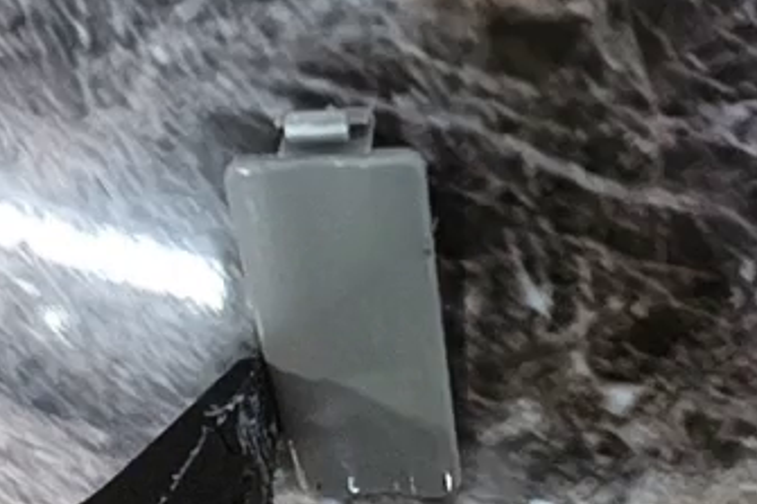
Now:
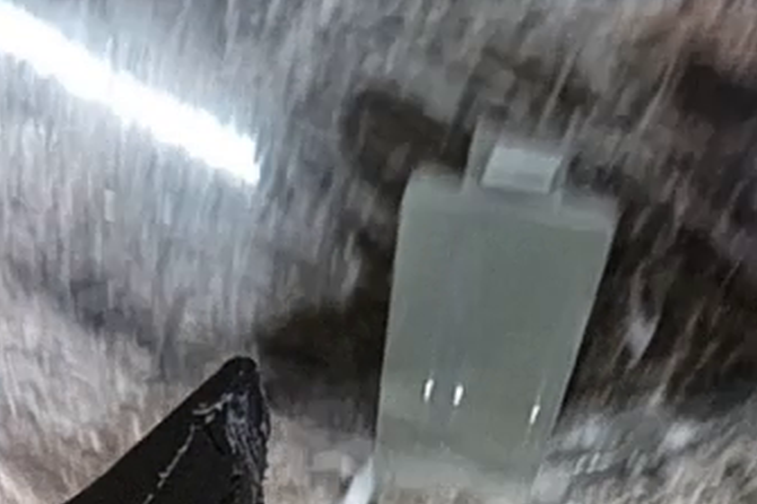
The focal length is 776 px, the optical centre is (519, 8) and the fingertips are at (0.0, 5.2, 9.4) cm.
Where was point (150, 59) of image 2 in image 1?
[31, 144]
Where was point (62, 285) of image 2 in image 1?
[12, 379]
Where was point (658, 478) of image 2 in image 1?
[618, 450]
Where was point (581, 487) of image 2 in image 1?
[542, 475]
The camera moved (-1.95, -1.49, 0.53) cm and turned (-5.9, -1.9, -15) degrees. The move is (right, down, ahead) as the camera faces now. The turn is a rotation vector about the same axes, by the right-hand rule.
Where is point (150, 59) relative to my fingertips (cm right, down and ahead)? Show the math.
Same point in image 1: (31, 144)
Lens distortion: large, but it has little effect on this depth
With the camera's turn undone = (31, 144) rotated by (5.9, 1.9, 15) degrees = (60, -62)
Parallax in y = -62 - 59 = -121 px
Pixels from centre = -62 - 8 = -70 px
Depth = (focal length × move down - pixels from centre × move ahead) / parallax = (776 × (-1.49) - (-70) × 0.53) / (-121) = (-1156.24 - (-37.1)) / (-121) = -1119.14 / (-121) = 9.2 cm
Right of the camera ≈ -4.8 cm
Down from the camera ≈ 0.7 cm
From the fingertips = (right, down, depth) - fingertips = (-4.8, 0.7, 9.2) - (0.0, 5.2, 9.4) = (-4.8, -4.5, -0.2) cm
Between the fingers? no
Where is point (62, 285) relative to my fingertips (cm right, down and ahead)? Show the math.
Same point in image 1: (12, 379)
Lens distortion: large, but it has little effect on this depth
With the camera's turn undone = (12, 379) rotated by (5.9, 1.9, 15) degrees = (0, 149)
Parallax in y = 149 - 285 = -136 px
Pixels from centre = 149 - 8 = 141 px
Depth = (focal length × move down - pixels from centre × move ahead) / parallax = (776 × (-1.49) - 141 × 0.53) / (-136) = (-1156.24 - 74.73) / (-136) = -1230.97 / (-136) = 9.1 cm
Right of the camera ≈ -6.4 cm
Down from the camera ≈ 3.9 cm
From the fingertips = (right, down, depth) - fingertips = (-6.4, 3.9, 9.1) - (0.0, 5.2, 9.4) = (-6.4, -1.3, -0.3) cm
Between the fingers? no
